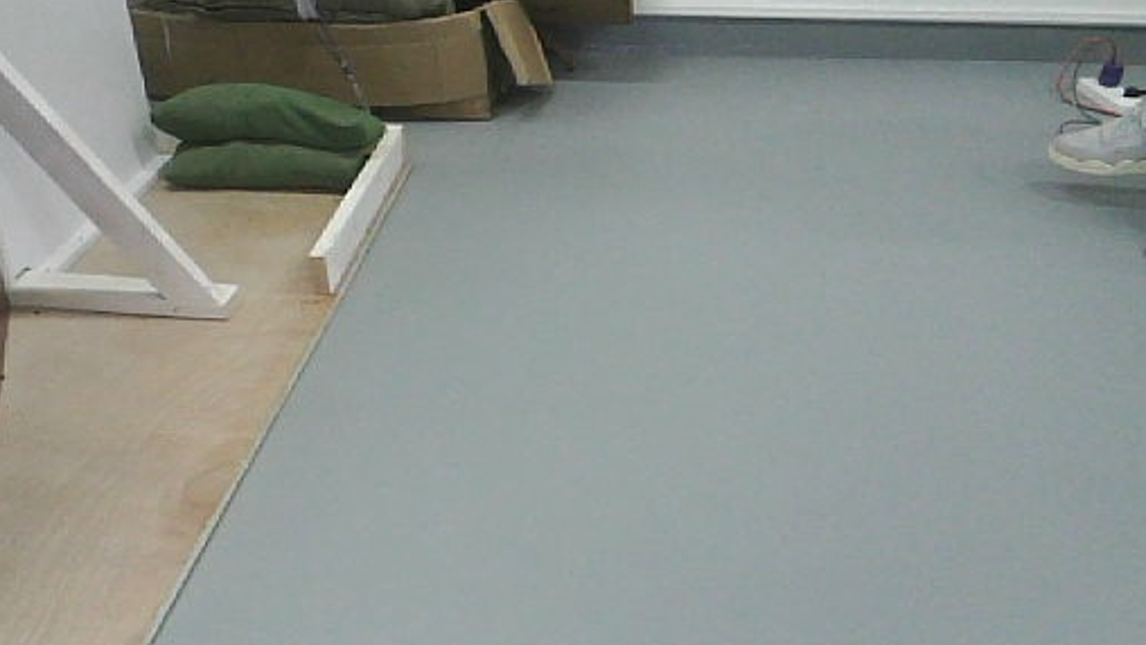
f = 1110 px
The breadth of the green sack at (208,113) is about 11 cm.
At its longest, the green sack at (208,113) measures roughly 47 cm.
